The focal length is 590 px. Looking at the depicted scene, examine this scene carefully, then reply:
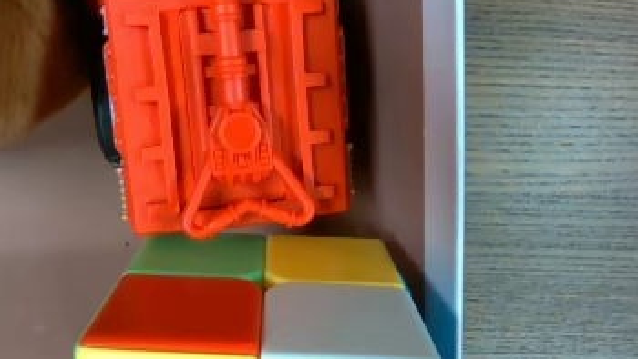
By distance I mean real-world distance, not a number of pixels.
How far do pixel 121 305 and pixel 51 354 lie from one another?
0.377ft

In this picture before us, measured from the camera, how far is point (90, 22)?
126 mm

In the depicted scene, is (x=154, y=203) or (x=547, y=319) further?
(x=547, y=319)

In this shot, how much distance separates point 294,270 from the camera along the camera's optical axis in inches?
4.14

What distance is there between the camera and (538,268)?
21.6 cm

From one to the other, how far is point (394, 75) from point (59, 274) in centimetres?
12.3

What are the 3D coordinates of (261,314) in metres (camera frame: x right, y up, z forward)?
(-0.009, -0.021, 0.090)

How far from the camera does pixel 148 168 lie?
0.112m

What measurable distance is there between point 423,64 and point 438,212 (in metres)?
0.026

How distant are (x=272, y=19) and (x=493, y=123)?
0.115 meters

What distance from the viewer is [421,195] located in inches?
4.25

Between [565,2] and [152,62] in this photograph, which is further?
[565,2]

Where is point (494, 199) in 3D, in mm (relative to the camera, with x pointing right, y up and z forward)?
(59, -7, 208)

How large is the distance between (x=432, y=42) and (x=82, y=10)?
0.078m

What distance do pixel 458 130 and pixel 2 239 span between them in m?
0.140

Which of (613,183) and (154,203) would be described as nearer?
(154,203)

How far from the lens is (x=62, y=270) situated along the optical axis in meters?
0.177

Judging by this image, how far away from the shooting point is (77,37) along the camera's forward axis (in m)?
0.129

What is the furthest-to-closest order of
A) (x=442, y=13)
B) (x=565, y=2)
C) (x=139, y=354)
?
1. (x=565, y=2)
2. (x=442, y=13)
3. (x=139, y=354)

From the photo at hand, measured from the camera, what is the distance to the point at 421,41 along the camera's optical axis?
10.3 cm

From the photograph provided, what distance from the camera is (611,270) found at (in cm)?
22.3

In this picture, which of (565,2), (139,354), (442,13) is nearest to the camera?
(139,354)

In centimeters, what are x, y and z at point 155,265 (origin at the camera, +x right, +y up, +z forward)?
(-2.9, -1.5, 10.1)
